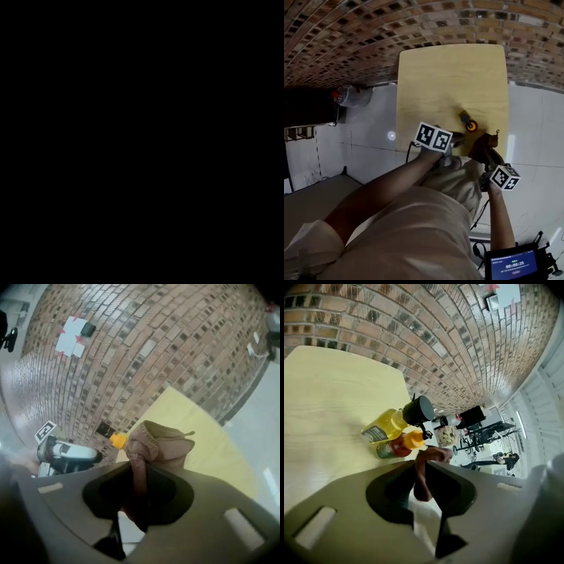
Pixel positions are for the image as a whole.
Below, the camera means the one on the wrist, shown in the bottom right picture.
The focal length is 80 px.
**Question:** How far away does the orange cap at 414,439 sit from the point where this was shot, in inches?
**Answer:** 5.2 inches

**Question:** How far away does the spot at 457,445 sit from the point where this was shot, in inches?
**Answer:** 93.1 inches

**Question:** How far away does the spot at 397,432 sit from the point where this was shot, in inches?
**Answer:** 5.2 inches

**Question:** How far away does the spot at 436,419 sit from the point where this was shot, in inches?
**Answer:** 72.0 inches

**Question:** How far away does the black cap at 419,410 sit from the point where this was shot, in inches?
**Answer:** 3.5 inches

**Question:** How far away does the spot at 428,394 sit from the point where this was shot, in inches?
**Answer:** 33.8 inches

